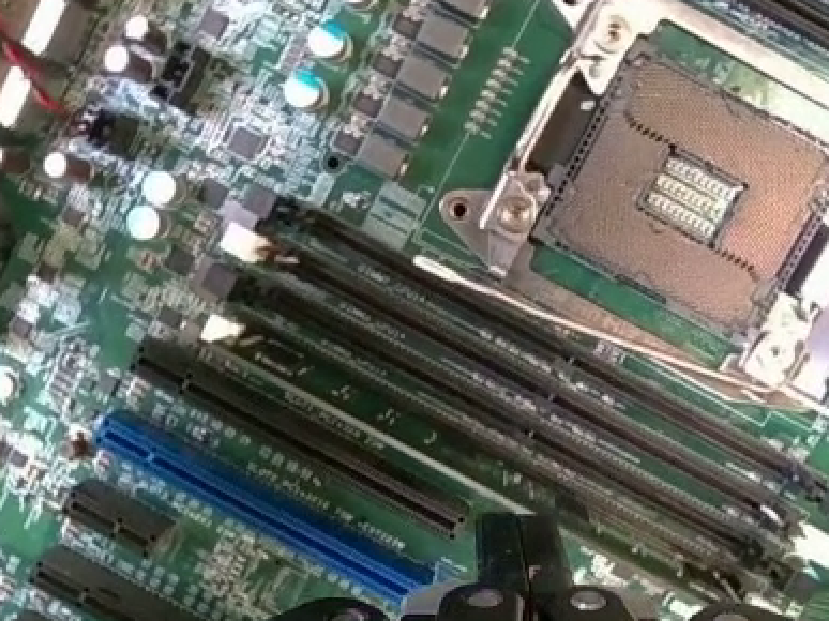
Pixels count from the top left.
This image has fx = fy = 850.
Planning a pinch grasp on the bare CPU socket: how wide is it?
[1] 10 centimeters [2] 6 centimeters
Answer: 2
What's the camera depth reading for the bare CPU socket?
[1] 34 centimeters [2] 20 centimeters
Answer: 2
